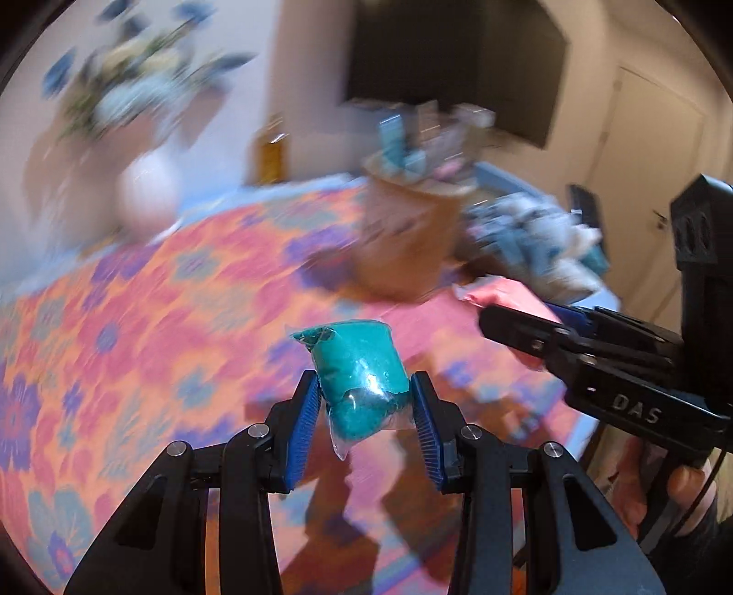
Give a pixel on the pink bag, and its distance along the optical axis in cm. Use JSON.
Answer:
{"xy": [495, 293], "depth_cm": 13.6}

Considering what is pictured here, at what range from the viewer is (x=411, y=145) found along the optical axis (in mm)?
217

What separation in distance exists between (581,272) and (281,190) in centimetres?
44.2

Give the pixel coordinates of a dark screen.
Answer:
(458, 64)

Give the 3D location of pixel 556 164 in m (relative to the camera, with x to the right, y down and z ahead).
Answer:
(1.114, -0.825, 1.178)

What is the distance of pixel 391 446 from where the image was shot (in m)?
0.169

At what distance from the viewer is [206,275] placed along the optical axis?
259mm

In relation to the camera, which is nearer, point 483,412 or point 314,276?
point 483,412

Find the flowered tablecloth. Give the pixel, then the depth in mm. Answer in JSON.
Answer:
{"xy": [161, 311], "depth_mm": 216}

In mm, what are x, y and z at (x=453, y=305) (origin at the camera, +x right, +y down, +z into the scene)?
(92, -3, 276)

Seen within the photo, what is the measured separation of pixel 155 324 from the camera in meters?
0.205

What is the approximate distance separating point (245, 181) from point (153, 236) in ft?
0.705

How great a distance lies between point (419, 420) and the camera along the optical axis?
95 millimetres

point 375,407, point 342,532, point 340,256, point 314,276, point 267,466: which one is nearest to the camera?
point 267,466

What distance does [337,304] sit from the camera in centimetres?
25.4

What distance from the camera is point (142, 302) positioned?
21.9 centimetres

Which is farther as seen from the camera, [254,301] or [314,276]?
[314,276]

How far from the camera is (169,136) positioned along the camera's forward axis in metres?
0.294

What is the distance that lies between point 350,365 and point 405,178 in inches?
5.92

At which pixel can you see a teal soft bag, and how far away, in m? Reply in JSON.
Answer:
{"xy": [360, 371], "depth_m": 0.106}

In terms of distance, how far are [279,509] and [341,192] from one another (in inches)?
16.81
